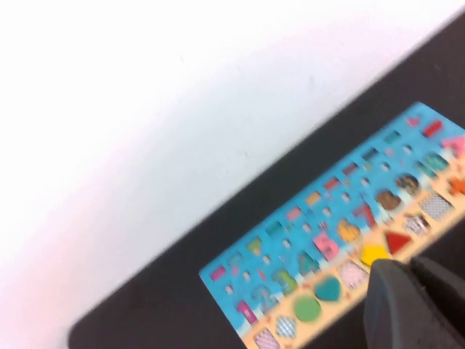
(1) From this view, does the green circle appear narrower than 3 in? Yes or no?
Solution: Yes
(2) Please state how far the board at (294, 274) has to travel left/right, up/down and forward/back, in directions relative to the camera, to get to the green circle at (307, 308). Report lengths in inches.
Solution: Right: 0.5 in, then down: 1.6 in, then back: 1.3 in
